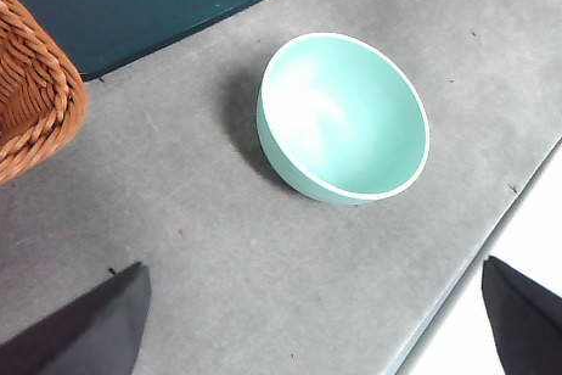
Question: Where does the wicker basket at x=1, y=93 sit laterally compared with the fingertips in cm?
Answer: left by 16.9

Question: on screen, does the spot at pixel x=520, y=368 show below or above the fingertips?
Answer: below

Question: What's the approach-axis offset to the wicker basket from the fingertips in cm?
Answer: 18.0

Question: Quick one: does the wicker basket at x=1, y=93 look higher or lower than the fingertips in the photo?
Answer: higher

